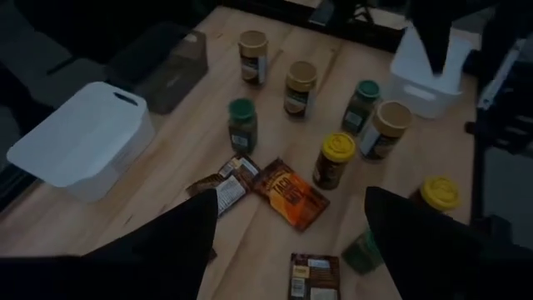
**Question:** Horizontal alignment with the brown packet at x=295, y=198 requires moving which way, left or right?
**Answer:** Right

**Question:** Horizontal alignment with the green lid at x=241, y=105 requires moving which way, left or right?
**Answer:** Left

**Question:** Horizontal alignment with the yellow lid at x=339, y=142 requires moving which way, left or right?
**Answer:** Right

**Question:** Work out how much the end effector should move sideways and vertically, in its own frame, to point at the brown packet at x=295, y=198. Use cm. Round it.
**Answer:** Right: 3 cm, down: 17 cm

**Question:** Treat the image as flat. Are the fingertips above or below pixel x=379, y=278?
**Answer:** Above

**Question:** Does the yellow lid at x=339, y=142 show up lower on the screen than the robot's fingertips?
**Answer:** No

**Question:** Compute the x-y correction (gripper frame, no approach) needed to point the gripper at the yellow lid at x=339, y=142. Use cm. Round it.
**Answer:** Right: 9 cm, down: 7 cm

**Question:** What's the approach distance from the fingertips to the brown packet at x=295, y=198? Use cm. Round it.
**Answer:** About 30 cm

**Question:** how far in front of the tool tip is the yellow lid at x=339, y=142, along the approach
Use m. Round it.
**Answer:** About 0.29 m

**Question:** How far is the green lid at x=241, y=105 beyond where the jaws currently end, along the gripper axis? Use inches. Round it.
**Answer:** About 14 in

